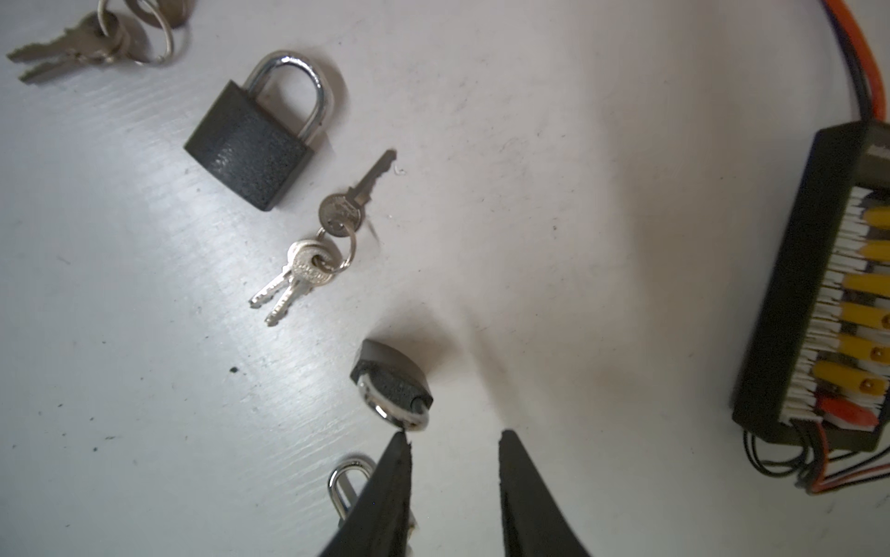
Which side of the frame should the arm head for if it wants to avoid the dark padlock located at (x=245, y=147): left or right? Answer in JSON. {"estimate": "right"}
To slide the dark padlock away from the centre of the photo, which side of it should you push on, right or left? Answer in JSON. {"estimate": "right"}
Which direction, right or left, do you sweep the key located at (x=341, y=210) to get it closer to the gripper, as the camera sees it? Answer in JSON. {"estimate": "right"}
